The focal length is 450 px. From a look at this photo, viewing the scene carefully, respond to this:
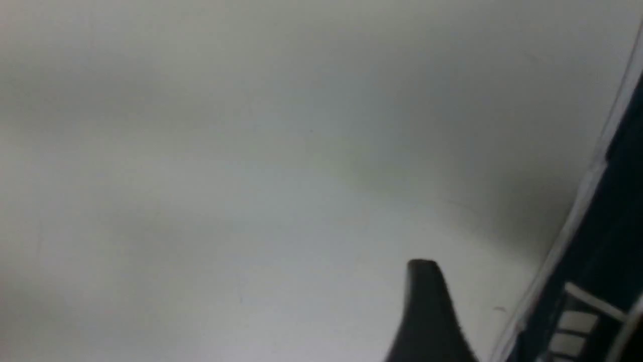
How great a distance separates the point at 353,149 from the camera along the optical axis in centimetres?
15.6

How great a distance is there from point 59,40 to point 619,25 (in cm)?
20.0

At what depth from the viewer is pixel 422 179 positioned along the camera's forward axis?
0.15m

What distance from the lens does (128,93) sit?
6.99 inches

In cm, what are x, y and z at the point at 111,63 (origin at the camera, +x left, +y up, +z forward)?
(8.2, 4.8, 17.9)

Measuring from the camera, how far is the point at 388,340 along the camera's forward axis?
0.16m

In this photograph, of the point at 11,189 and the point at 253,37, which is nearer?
the point at 253,37

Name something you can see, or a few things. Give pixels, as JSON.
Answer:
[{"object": "navy shoe", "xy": [618, 227]}]

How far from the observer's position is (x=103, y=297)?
7.31 inches

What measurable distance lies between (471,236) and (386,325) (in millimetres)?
42

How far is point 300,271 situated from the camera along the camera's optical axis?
0.16 m

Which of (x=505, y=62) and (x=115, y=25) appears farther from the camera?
(x=115, y=25)

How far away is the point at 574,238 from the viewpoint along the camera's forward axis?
13.4cm

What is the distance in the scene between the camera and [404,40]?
5.86 inches

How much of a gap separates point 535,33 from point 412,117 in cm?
4.4

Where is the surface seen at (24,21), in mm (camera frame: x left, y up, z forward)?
(123, 68, 189)

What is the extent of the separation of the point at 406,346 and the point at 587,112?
0.10 metres
